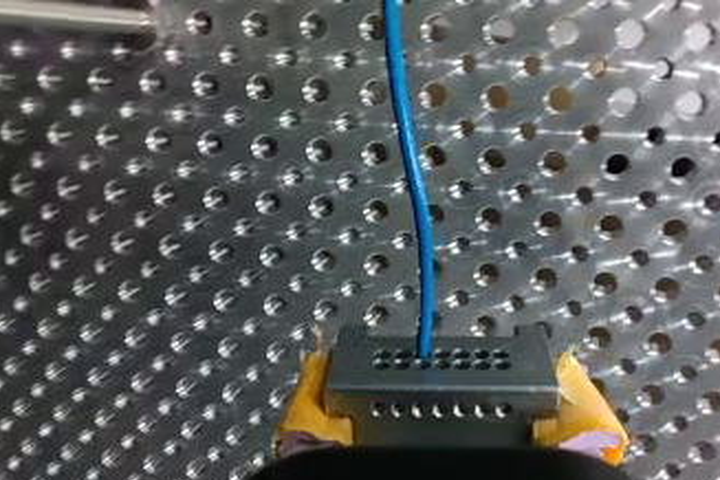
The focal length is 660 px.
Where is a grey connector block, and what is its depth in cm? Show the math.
Location: (465, 397)
Edges: (326, 386), (558, 386)
Apparent size = 558 - 326 = 232 px
Actual size ~ 4.3 cm
Depth = focal length * actual size / apparent size = 660 * 4.3 / 232 = 12.2 cm
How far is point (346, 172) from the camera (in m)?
0.231
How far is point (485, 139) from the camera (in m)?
0.219
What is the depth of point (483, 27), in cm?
20.8
